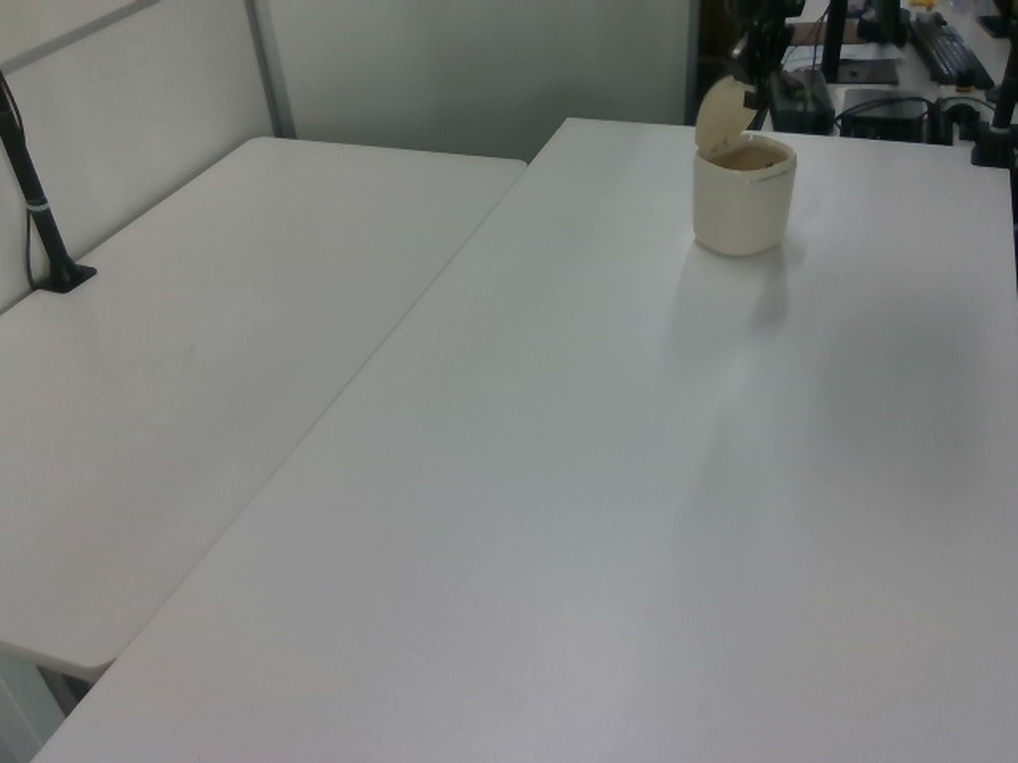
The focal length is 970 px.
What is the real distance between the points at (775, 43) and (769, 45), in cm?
2.5
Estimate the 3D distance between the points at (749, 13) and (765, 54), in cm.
6.0
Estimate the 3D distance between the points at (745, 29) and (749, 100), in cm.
10.4
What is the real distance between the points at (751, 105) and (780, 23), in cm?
10.5
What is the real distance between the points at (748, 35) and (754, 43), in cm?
1.2
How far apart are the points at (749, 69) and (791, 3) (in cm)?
8.6
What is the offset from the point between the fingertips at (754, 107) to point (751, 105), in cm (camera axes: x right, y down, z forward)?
-0.7, 0.1, -1.2
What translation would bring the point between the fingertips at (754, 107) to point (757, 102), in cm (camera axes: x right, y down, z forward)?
0.0, -0.2, -1.4
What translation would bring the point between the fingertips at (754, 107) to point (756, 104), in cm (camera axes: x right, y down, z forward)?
-0.2, 0.0, -1.5
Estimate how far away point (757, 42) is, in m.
1.190
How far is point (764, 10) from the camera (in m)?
1.160
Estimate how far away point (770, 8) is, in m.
1.157
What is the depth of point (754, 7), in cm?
116.2
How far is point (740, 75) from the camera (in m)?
1.230
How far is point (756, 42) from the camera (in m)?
1.188
